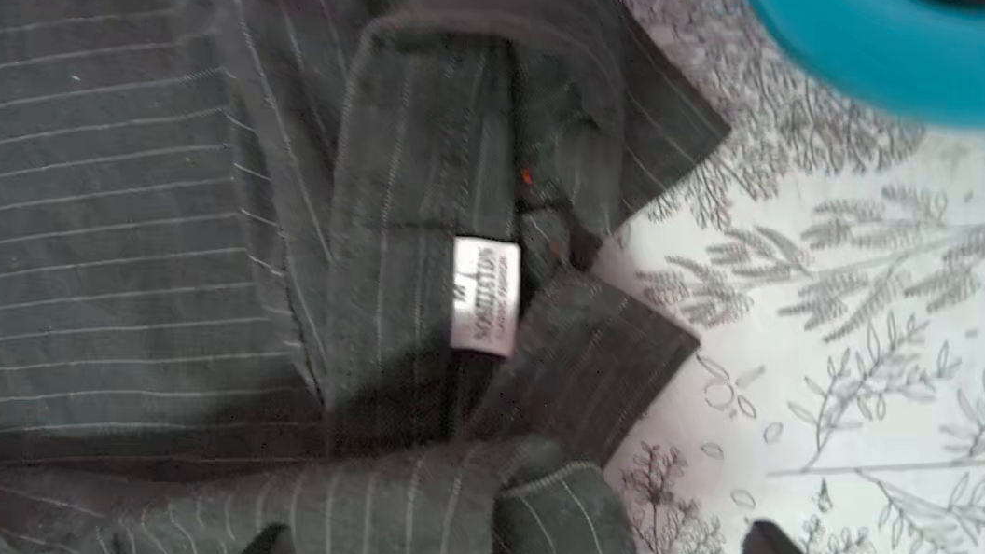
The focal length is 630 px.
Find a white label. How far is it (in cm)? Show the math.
Position in the image: (485, 294)
Edges: (483, 353), (488, 239)
Apparent size = sqrt((488 - 483)^2 + (353 - 239)^2) = 114 px
Physical size: about 3.3 cm
Distance from the camera = focal length * physical size / apparent size = 630 * 3.3 / 114 = 18.2 cm
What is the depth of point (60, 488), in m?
0.229
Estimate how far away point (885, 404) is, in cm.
17.8
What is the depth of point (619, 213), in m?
0.188
